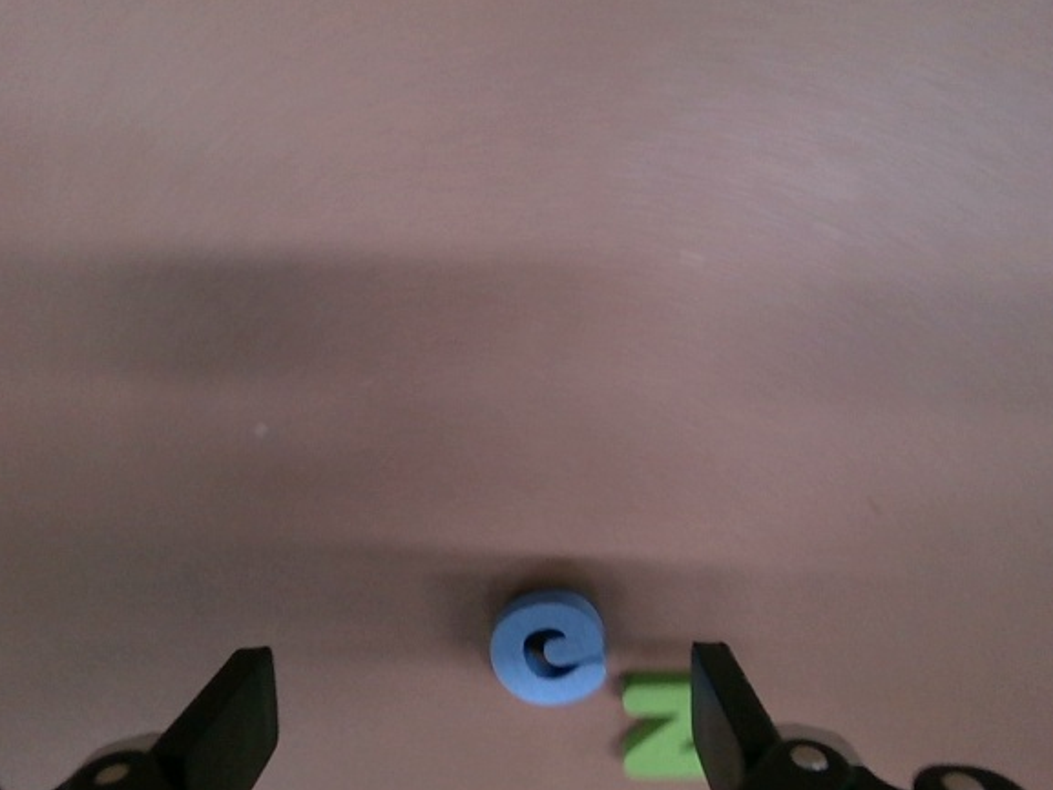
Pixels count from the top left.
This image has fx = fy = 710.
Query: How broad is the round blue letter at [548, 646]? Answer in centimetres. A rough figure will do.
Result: 3 centimeters.
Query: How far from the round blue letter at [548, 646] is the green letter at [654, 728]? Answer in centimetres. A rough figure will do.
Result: 4 centimeters.
